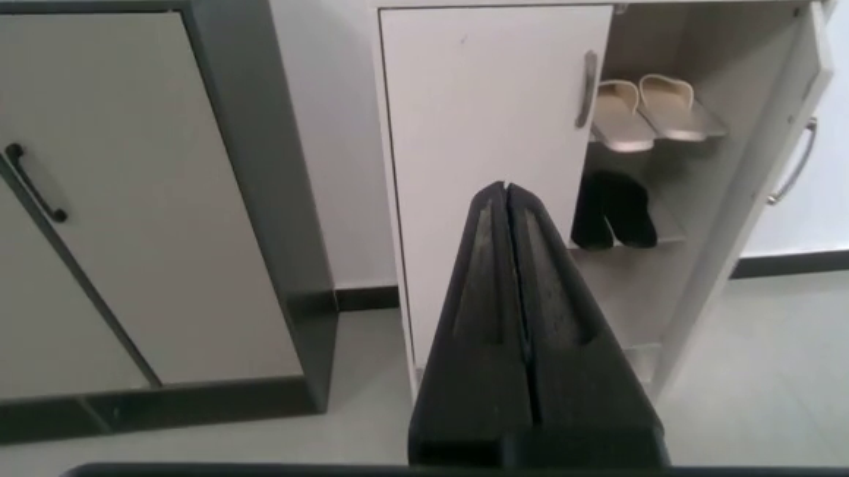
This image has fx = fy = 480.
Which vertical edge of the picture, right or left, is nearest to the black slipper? right
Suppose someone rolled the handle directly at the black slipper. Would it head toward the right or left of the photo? right
